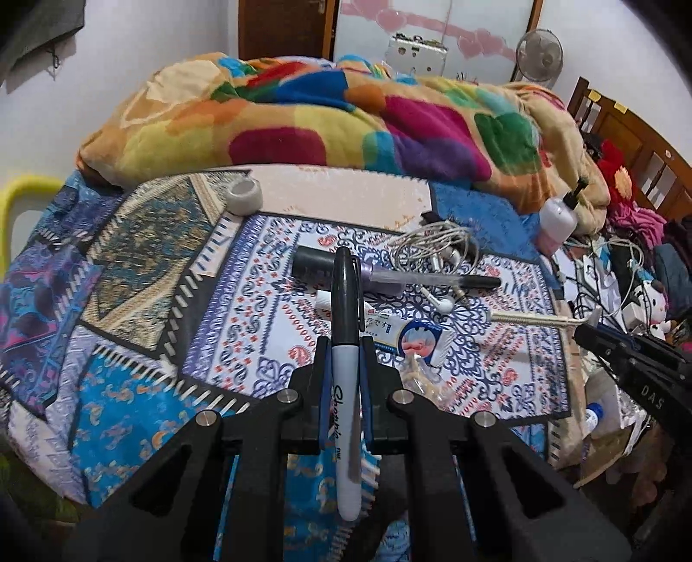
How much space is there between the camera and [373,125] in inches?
13.34

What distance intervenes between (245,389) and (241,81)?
2.022 ft

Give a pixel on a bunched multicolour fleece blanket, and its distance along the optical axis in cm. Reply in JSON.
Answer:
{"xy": [346, 121], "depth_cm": 33.6}

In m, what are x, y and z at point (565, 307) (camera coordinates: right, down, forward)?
(0.281, 0.036, 0.253)

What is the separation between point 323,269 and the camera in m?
0.192

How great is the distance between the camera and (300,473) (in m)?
0.130

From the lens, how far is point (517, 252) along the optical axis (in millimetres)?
256

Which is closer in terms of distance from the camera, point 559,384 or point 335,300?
point 335,300

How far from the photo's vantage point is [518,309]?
0.696 feet

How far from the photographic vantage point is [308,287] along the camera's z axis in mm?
208

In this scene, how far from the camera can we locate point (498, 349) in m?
0.188

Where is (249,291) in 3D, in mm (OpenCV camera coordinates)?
(-77, 9, 200)

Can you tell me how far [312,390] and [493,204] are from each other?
330mm

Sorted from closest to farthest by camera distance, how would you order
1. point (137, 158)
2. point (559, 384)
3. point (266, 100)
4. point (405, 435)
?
point (405, 435)
point (559, 384)
point (137, 158)
point (266, 100)

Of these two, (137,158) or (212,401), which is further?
(137,158)

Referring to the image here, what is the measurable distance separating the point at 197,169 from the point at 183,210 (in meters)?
0.110

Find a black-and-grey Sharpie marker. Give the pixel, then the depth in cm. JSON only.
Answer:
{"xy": [346, 389], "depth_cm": 10.2}

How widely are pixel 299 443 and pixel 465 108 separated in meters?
0.494

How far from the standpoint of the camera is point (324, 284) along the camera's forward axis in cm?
20.3
